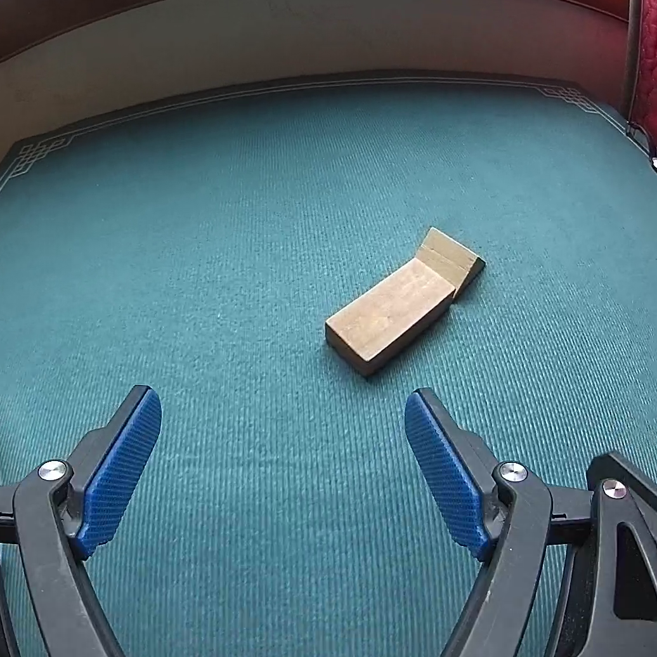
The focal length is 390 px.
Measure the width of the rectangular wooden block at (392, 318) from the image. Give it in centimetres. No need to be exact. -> 3 cm.
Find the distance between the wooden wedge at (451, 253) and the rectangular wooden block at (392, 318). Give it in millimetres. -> 52 mm.
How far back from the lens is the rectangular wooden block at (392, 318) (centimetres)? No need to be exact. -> 16 cm.
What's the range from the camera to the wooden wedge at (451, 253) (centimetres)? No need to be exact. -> 18 cm.
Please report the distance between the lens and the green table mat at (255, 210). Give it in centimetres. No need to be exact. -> 24 cm.
